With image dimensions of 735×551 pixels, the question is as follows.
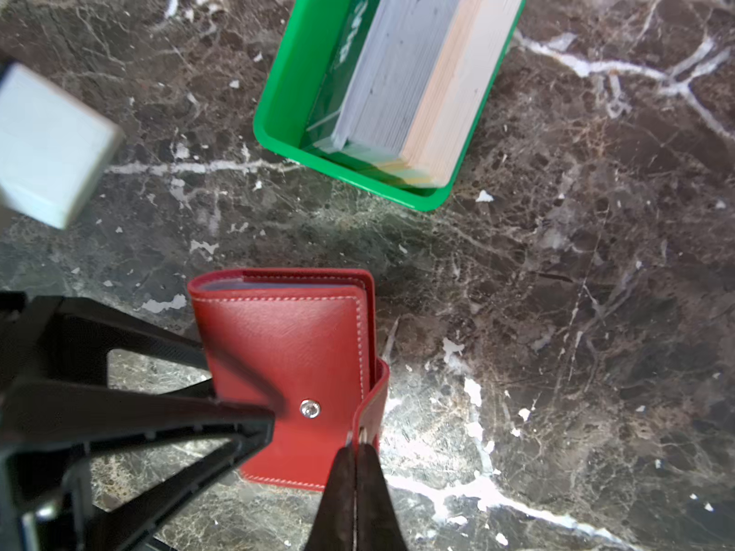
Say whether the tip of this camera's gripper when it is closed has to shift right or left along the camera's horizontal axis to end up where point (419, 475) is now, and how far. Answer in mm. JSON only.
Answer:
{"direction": "right", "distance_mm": 35}

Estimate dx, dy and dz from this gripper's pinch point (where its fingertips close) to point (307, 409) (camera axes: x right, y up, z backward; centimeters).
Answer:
(-2.1, 0.0, -3.7)

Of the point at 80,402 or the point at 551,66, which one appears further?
the point at 551,66

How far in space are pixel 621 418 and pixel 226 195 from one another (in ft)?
0.82

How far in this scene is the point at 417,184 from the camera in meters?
0.14

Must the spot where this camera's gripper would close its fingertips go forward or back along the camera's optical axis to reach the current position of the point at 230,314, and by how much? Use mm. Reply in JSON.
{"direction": "forward", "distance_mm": 27}

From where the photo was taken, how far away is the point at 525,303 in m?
0.17

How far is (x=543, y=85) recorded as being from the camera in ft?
0.56

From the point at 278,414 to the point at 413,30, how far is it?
0.537ft

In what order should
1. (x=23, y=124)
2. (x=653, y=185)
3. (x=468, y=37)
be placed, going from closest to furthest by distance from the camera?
(x=23, y=124) → (x=468, y=37) → (x=653, y=185)

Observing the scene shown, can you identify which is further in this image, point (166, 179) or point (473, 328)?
point (166, 179)

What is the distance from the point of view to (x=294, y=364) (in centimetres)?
12.3

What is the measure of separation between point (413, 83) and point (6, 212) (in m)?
0.14

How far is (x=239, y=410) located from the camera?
0.373 feet

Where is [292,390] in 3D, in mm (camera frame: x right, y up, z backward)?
(-32, -45, -127)

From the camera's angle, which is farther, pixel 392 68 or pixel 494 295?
pixel 494 295

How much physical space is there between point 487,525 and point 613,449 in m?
0.08

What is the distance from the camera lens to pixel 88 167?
80mm

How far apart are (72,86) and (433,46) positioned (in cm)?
23.6

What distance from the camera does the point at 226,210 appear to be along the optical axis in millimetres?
188

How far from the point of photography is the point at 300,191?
18.4 centimetres

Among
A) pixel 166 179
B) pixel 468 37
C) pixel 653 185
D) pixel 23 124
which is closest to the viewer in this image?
pixel 23 124

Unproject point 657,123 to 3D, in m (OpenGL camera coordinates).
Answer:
(0.146, 0.072, -0.166)

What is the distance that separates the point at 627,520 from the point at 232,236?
0.26 m

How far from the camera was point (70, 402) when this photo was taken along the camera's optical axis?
0.262 feet

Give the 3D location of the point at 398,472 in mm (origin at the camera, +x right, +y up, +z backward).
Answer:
(18, -106, -174)

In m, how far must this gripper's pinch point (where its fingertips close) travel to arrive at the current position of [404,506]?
0.11
